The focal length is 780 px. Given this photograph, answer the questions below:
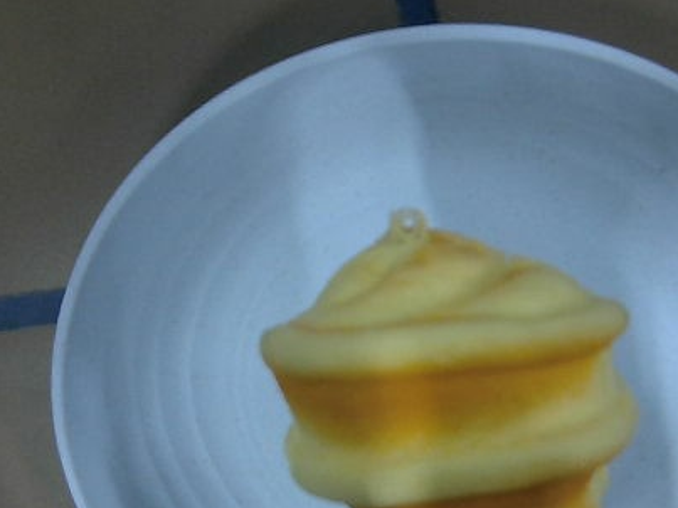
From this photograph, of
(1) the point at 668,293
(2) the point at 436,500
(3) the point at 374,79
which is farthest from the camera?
(1) the point at 668,293

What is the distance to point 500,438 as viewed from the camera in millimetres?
115

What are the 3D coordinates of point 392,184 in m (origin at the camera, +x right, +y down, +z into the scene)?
(0.014, -0.017, 0.196)

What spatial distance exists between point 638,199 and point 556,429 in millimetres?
96

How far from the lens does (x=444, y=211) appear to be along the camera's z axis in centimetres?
19.7

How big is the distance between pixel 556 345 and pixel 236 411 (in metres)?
0.129

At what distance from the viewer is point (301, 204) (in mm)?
200

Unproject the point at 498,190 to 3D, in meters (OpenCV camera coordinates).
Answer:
(0.040, -0.016, 0.194)

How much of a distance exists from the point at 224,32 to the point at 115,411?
101 millimetres

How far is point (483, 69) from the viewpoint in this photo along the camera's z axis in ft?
0.571

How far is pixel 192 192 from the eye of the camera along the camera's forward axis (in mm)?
187

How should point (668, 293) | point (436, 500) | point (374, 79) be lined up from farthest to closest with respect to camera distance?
1. point (668, 293)
2. point (374, 79)
3. point (436, 500)

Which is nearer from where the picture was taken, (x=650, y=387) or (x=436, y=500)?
(x=436, y=500)

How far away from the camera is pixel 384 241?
0.425 ft

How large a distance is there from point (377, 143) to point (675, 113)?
7.1 cm

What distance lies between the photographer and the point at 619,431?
118 mm

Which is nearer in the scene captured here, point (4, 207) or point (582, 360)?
point (582, 360)

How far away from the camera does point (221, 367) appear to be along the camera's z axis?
0.713ft

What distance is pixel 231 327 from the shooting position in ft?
0.699

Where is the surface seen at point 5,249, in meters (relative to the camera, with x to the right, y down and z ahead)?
(-0.088, -0.001, 0.216)

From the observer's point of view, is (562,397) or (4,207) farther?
(4,207)

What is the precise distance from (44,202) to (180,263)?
41 millimetres

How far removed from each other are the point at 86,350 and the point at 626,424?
0.432 ft
